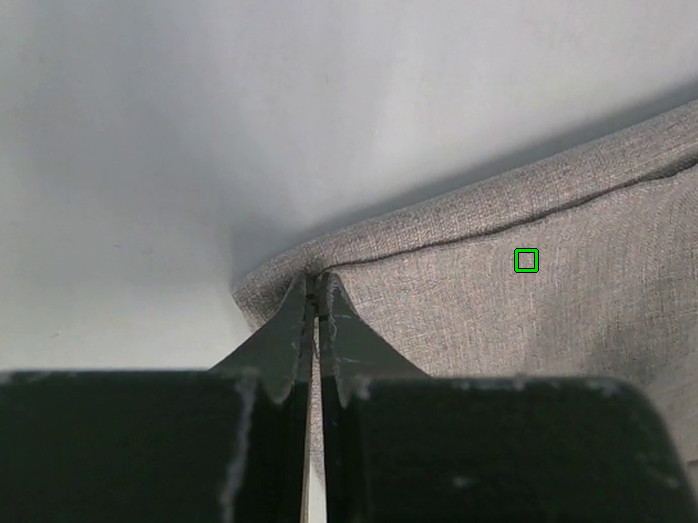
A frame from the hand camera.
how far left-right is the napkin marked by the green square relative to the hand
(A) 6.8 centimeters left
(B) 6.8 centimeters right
(B) 6.8 centimeters right
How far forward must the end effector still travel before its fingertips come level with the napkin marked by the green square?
1.1 centimeters
